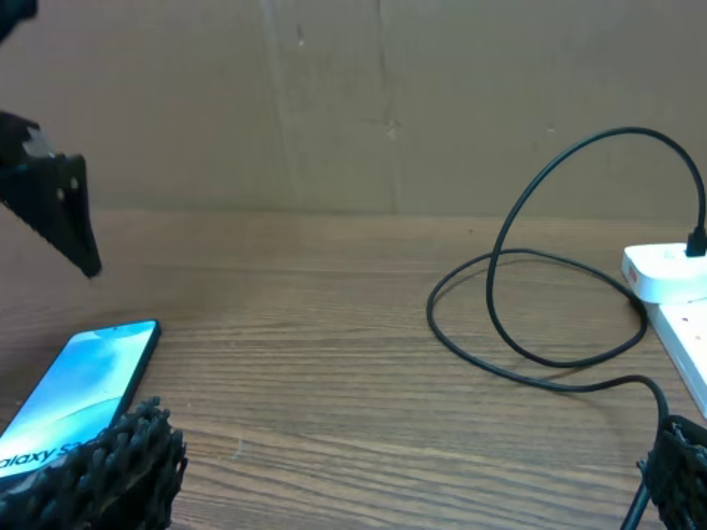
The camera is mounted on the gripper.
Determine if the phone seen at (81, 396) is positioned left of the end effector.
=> yep
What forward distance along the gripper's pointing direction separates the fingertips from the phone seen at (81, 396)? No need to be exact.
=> approx. 8 in
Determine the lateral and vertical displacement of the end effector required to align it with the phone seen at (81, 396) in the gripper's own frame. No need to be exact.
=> left by 10 in, down by 6 in
